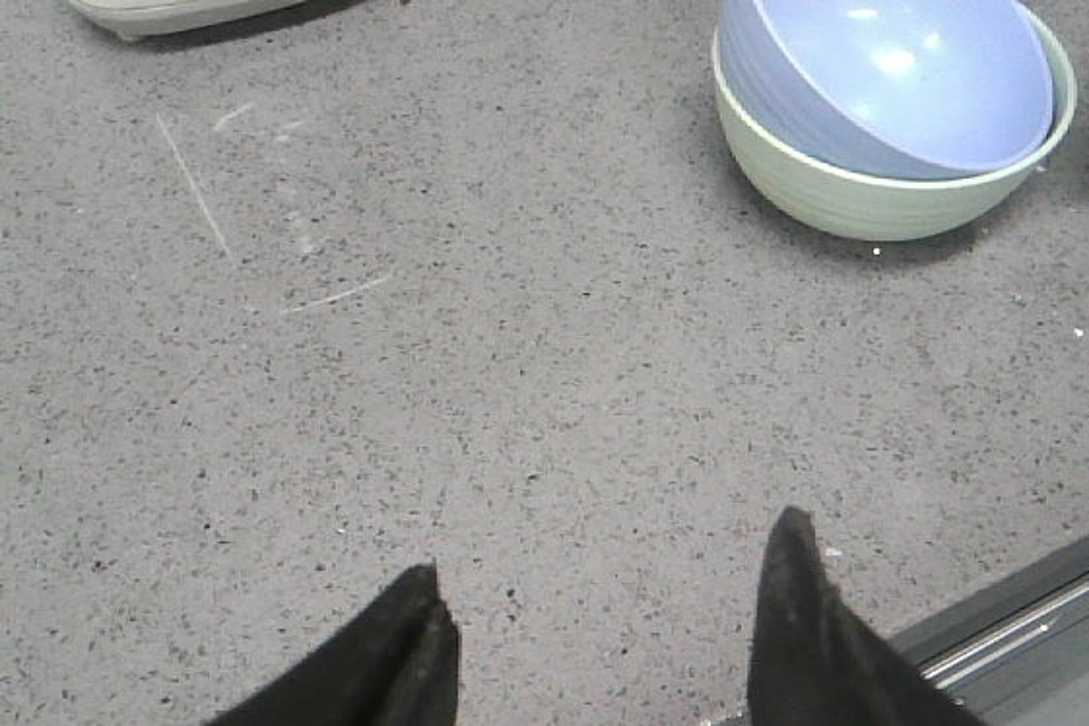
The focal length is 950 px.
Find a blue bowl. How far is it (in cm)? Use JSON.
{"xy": [890, 88], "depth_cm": 40.0}
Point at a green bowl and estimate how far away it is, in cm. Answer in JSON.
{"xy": [839, 202], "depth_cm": 33.3}
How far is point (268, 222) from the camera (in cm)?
37.6
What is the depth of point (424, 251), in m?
0.370
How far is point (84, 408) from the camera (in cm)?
32.7
